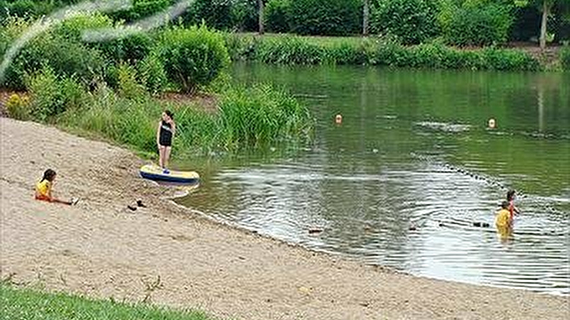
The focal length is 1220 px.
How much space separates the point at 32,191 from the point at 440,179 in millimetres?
10454

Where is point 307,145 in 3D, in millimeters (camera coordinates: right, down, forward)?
(640, -402, 34031)

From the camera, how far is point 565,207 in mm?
24172

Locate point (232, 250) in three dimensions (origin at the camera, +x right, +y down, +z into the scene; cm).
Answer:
(-78, 135, 1822)

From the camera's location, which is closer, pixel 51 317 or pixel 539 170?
pixel 51 317

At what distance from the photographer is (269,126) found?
33.2 meters

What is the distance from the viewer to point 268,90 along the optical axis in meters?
34.8

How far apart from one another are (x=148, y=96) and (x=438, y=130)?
9.35 metres

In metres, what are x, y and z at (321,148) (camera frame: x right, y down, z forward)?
(0.99, -0.31, 33.50)

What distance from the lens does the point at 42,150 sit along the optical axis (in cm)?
2656

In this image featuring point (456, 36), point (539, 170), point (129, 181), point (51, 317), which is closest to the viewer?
point (51, 317)

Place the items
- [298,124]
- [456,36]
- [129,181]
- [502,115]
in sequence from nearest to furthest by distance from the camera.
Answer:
[129,181]
[298,124]
[502,115]
[456,36]

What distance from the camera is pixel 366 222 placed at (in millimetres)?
22297

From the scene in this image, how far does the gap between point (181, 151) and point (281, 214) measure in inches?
318

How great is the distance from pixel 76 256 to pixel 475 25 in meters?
64.5

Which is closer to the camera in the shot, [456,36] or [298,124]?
[298,124]

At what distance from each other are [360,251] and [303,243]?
110 centimetres

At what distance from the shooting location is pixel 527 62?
71.9 m

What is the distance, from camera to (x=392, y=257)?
1945 cm

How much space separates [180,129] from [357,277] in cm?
1525

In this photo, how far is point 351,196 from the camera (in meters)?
25.2

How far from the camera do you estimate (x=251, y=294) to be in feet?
49.5

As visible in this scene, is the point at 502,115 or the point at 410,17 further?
the point at 410,17
